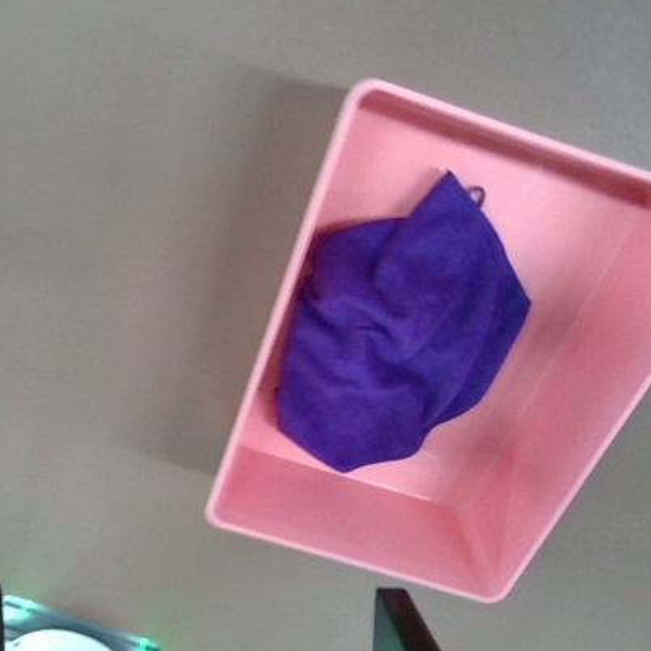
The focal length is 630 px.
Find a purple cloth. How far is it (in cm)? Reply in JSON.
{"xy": [412, 303], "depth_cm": 46.4}
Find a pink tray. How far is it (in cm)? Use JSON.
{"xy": [620, 249], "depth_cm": 45.6}
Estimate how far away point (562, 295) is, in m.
0.477
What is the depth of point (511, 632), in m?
0.634
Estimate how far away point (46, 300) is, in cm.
51.3
